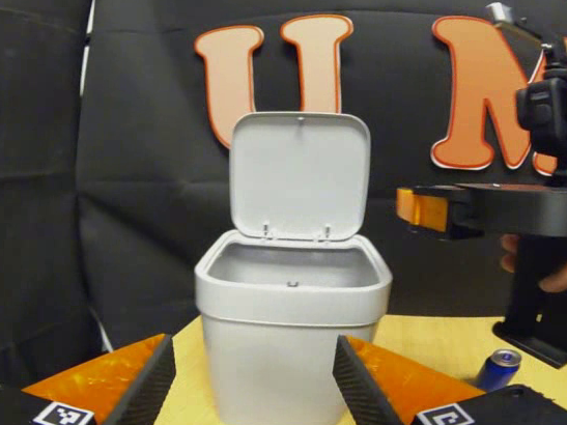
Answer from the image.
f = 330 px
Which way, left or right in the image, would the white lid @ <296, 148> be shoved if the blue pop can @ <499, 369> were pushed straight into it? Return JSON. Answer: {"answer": "left"}
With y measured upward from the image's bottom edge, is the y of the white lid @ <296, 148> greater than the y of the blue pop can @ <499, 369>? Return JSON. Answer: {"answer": "yes"}
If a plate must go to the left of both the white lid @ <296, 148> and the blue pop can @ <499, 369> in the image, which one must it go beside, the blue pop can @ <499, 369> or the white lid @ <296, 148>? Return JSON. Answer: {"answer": "the white lid"}
